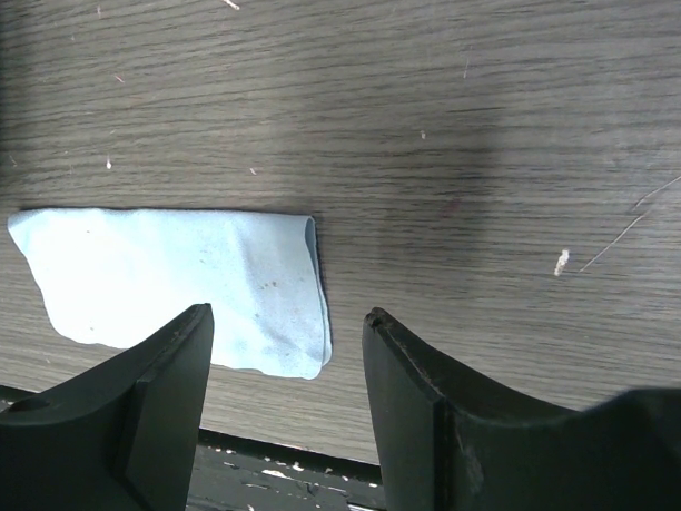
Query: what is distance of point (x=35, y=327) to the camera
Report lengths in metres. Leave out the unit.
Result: 0.229
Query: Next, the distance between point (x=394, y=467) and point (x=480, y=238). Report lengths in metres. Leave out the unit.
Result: 0.072
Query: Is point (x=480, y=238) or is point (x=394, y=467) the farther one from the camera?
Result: point (x=480, y=238)
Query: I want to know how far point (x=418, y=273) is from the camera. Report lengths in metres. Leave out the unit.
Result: 0.158
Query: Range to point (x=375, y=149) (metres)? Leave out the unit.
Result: 0.145
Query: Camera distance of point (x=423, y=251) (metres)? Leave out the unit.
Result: 0.154
